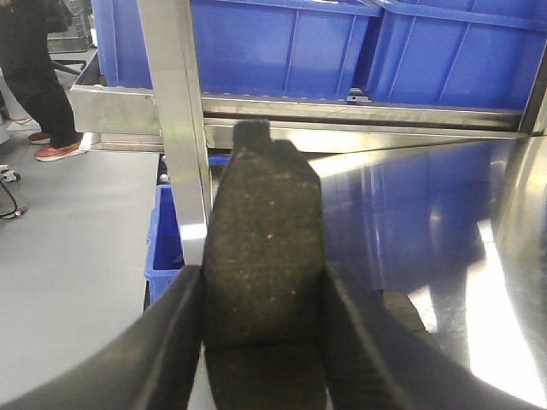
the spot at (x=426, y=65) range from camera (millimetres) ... 742
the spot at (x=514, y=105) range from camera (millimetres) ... 805
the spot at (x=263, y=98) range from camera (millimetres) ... 688
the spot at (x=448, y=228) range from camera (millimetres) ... 525
